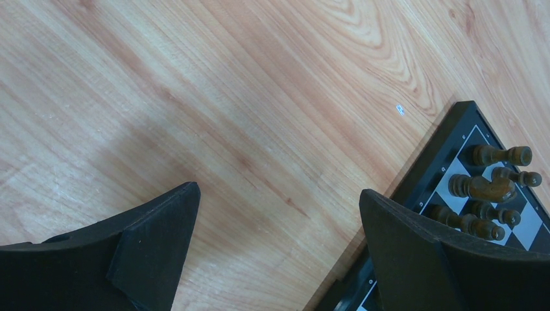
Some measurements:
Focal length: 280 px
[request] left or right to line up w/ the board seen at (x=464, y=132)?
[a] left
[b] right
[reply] [b] right
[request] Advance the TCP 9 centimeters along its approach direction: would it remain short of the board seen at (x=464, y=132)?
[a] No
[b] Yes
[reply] [a] No
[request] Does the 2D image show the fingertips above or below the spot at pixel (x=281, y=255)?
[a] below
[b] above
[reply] [b] above
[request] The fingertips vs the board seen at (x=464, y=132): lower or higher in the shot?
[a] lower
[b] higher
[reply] [a] lower
